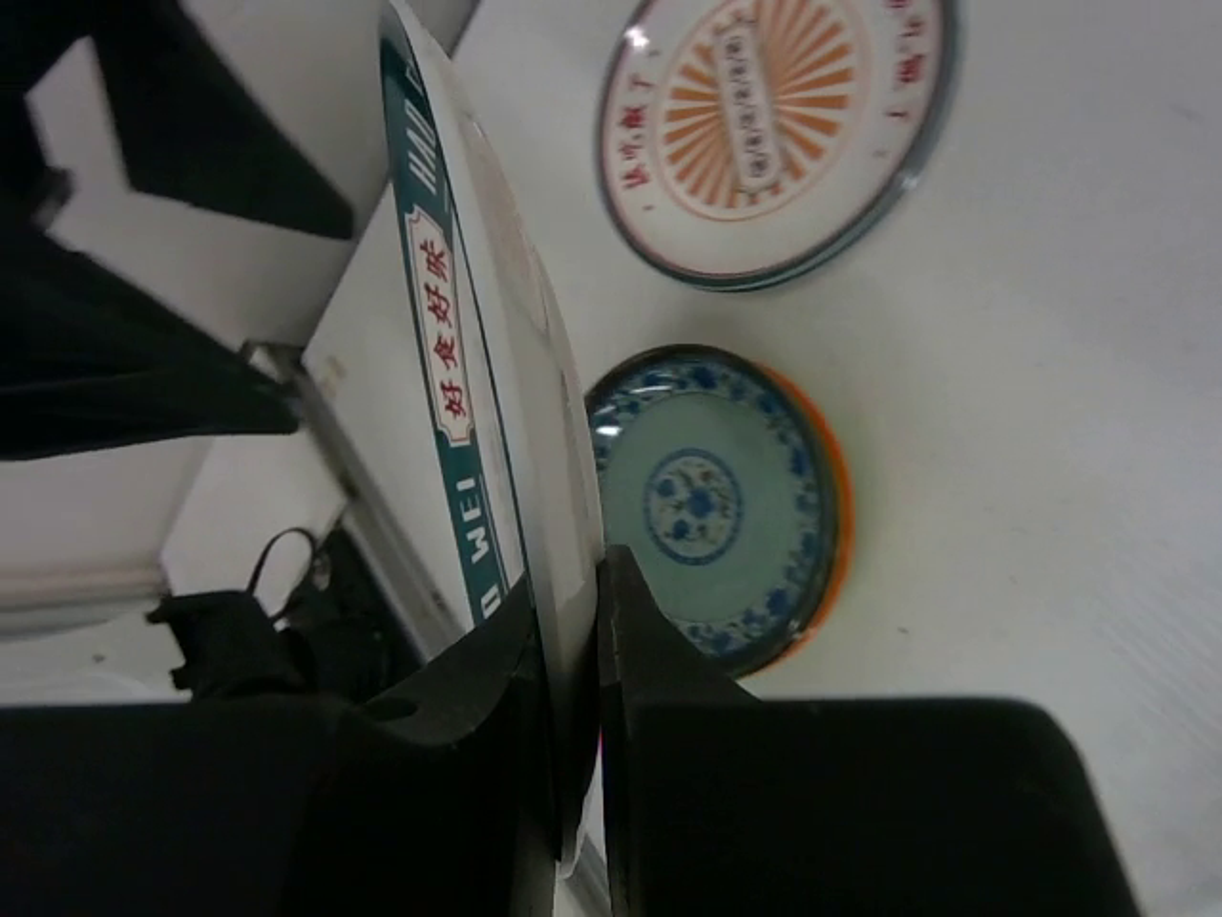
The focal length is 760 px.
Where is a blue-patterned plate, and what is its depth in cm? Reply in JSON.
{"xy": [715, 469], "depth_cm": 34.1}
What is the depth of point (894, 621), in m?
0.318
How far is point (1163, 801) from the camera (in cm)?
25.9
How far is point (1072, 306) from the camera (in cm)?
28.1
